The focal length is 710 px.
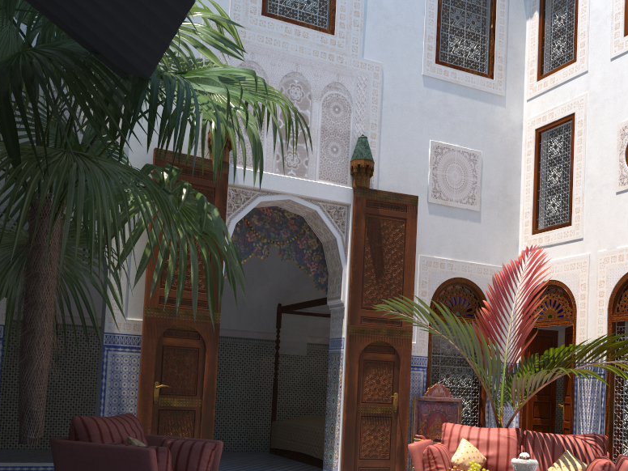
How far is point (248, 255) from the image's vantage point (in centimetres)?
577

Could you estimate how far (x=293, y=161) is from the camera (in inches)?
227

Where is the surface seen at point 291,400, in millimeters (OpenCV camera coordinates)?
(-267, 1984, 8358)

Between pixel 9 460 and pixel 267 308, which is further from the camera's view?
pixel 267 308

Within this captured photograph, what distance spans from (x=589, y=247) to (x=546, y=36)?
7.17 feet

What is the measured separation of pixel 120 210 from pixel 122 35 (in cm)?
196

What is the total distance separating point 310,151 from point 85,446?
315 cm

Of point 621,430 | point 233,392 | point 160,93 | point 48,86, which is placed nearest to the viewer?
point 160,93

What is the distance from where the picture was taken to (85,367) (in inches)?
292

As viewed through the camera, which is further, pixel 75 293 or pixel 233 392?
pixel 233 392

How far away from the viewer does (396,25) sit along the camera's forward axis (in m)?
6.43

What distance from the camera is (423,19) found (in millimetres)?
6563

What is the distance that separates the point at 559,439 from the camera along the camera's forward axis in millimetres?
4634

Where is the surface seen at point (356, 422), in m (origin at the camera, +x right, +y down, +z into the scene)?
(0.34, 1.49, 5.55)

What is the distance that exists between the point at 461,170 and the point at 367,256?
131cm

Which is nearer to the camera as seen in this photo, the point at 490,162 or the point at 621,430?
the point at 621,430

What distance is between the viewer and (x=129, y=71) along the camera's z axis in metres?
3.07

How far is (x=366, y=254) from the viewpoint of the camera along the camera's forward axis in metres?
5.83

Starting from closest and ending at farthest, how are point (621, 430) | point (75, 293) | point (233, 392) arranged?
1. point (75, 293)
2. point (621, 430)
3. point (233, 392)

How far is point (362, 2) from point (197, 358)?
3.31 meters

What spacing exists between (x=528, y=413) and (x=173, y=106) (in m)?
3.98

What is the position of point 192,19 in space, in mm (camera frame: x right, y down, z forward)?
(-917, -1601, 5610)

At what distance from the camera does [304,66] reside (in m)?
5.96
